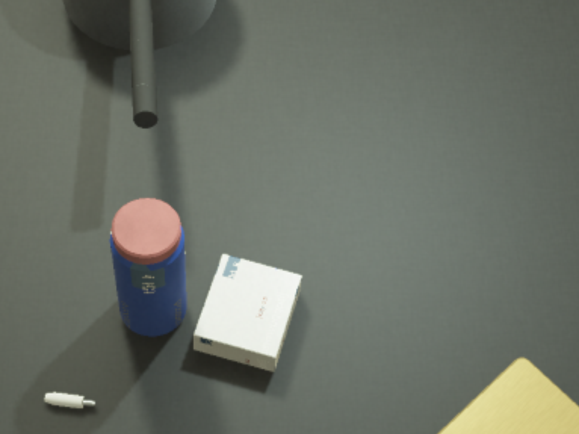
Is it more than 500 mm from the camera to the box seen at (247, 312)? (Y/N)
Y
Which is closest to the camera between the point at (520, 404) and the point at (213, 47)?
point at (520, 404)
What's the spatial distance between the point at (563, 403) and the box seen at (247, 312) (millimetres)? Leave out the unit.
297
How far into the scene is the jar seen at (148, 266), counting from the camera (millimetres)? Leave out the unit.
1035
